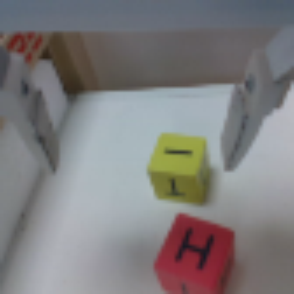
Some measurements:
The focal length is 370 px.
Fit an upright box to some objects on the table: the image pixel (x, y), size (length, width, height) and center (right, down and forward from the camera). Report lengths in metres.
- yellow cube: [180, 169]; [0.036, 0.033, 0.038]; [0.025, 0.017, 0.261] m

